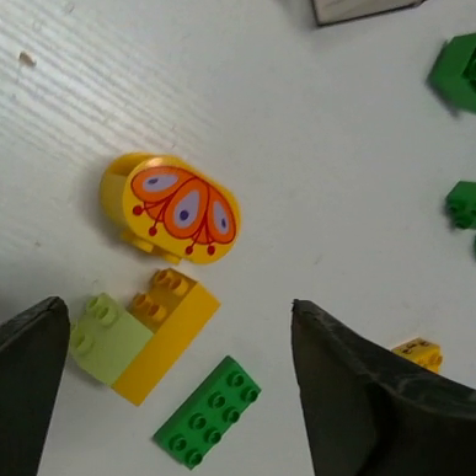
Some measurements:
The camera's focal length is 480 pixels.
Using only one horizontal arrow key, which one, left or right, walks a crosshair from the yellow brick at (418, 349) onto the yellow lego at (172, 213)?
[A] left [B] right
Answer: A
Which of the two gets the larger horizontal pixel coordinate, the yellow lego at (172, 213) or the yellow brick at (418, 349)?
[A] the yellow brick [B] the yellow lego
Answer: A
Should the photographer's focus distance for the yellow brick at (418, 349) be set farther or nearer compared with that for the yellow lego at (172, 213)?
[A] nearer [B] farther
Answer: B
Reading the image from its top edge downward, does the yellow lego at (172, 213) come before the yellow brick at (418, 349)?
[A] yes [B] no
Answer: A
